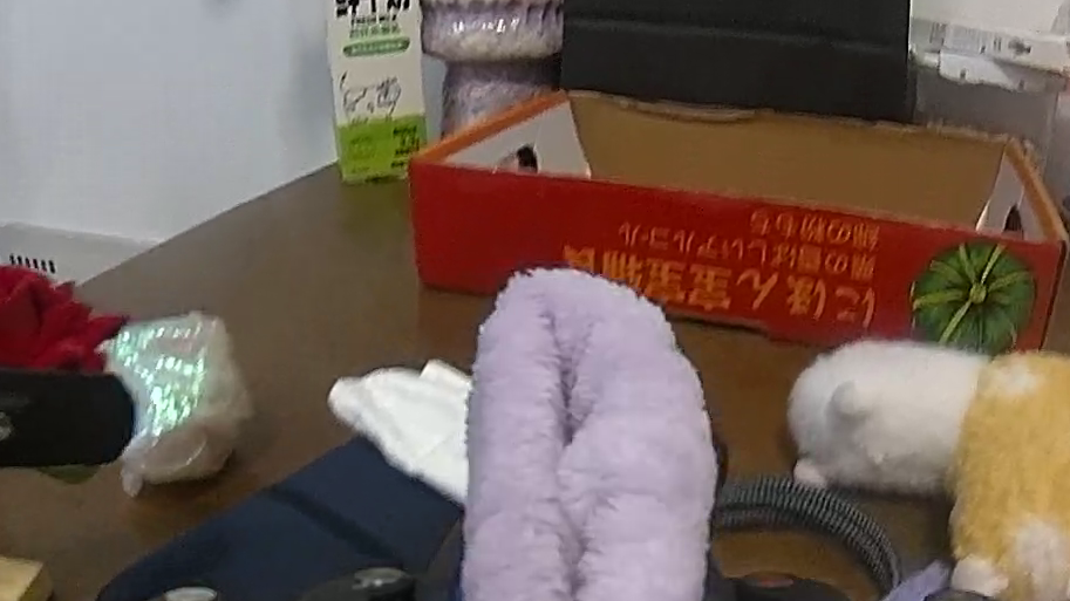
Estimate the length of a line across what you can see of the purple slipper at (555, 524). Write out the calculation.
Real size ~ 3.1 cm
Edges: (463, 525), (709, 524)
Size in the image = sqrt((709 - 463)**2 + (525 - 524)**2) = 246 px
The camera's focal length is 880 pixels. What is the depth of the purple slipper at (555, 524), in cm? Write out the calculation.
Depth = focal length * real size / size in the image = 880 * 3.1 / 246 = 11.1 cm
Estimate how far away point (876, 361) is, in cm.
28.6
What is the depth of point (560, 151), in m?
0.60
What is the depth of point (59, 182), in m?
1.04
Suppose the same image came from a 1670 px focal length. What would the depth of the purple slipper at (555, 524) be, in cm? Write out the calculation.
Depth = focal length * real size / size in the image = 1670 * 3.1 / 246 = 21.0 cm
